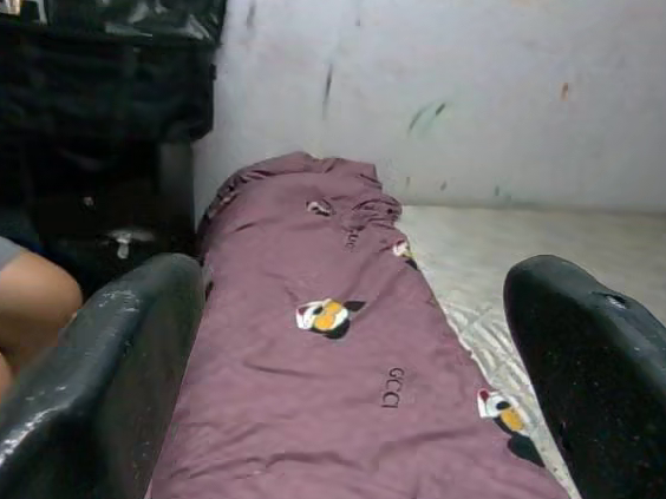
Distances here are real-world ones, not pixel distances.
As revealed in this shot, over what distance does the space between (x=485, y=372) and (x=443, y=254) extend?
0.46 meters

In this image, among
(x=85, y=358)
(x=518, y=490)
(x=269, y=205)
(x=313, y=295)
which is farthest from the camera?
(x=269, y=205)

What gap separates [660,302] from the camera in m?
1.03

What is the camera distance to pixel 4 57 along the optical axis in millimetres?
907

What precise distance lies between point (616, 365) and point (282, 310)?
0.81 m

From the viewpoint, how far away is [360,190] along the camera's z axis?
133.6 cm

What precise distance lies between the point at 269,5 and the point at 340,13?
0.19 meters

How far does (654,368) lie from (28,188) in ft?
3.96

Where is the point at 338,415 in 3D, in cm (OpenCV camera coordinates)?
(0.7, 21.9, 62.8)

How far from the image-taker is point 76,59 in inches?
36.00

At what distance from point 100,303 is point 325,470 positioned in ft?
1.76

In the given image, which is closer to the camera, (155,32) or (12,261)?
(12,261)

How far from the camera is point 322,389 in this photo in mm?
675

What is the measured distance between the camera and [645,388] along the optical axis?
0.06 meters

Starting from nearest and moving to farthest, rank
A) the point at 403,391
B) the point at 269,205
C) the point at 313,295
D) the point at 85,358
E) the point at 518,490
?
the point at 85,358
the point at 518,490
the point at 403,391
the point at 313,295
the point at 269,205

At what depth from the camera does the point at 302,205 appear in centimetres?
124.1

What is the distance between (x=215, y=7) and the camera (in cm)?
123.7

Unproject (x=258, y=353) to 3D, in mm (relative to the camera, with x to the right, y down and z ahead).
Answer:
(-118, 163, 749)

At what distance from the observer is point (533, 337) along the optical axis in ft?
0.30

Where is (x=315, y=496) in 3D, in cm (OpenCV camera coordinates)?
(-1.9, 26.6, 51.5)

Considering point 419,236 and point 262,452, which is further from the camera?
point 419,236

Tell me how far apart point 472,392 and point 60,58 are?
0.95 m
